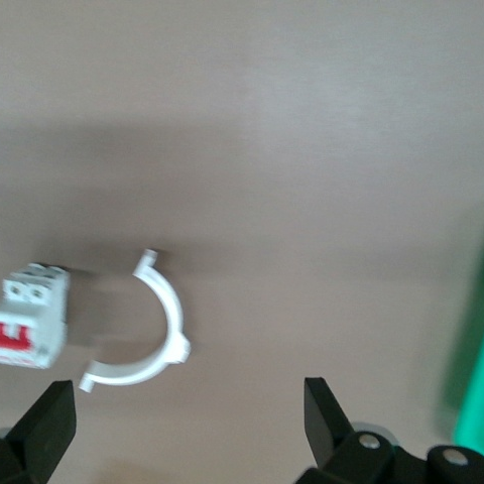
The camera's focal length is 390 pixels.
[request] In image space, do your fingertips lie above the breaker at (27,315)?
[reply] no
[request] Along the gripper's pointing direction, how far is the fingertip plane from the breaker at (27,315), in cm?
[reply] 13.7 cm
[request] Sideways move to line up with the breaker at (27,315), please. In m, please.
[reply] left 0.132 m
